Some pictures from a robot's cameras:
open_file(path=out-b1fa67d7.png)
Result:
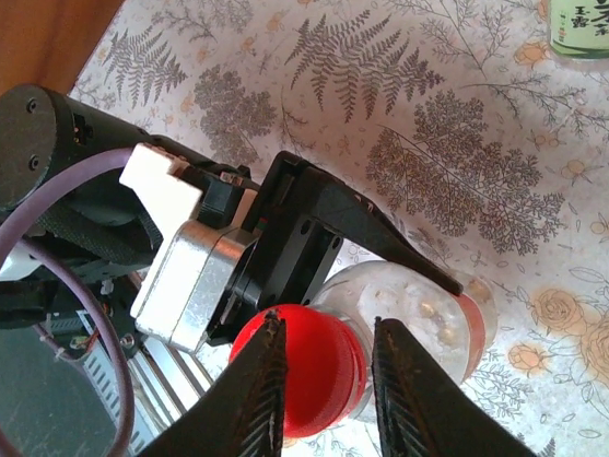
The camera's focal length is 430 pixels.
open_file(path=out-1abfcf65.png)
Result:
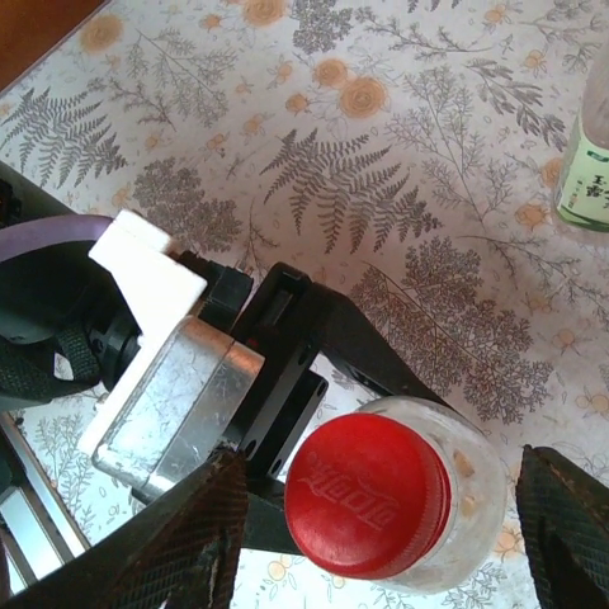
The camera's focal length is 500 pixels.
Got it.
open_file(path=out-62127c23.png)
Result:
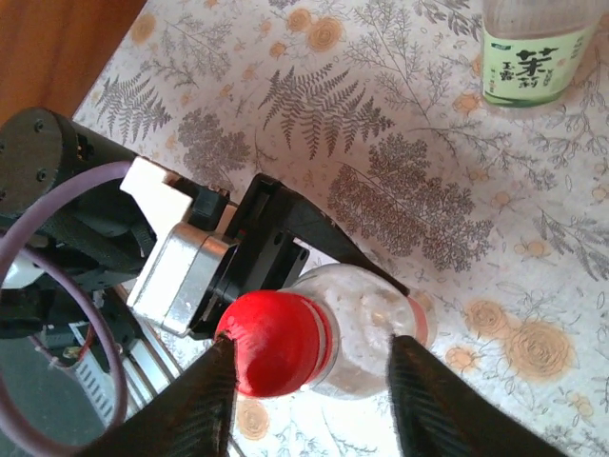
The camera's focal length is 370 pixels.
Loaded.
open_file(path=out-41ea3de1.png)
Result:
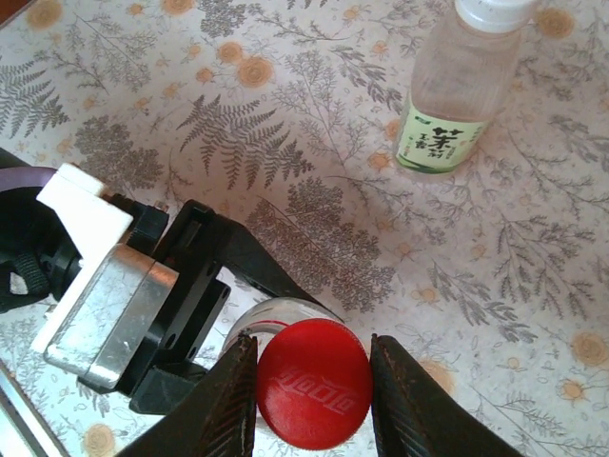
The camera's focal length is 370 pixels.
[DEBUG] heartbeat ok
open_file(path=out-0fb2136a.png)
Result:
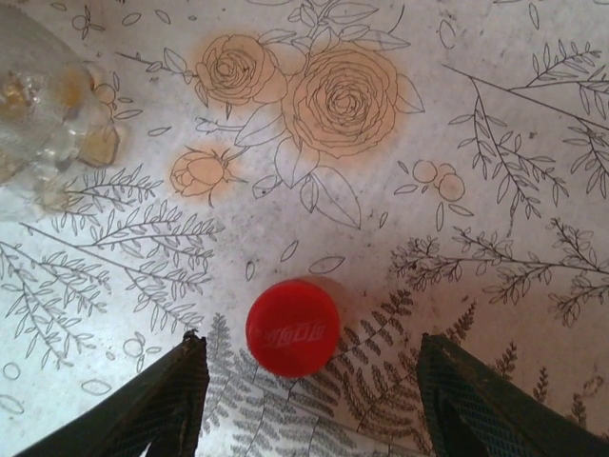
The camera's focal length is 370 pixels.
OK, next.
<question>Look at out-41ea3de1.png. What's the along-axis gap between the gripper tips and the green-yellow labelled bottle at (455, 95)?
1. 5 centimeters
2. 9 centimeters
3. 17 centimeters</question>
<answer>3</answer>
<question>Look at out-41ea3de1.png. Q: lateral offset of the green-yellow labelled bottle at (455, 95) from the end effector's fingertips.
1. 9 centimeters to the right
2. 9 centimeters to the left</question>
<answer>1</answer>
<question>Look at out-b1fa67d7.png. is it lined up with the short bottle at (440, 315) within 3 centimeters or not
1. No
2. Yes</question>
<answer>1</answer>
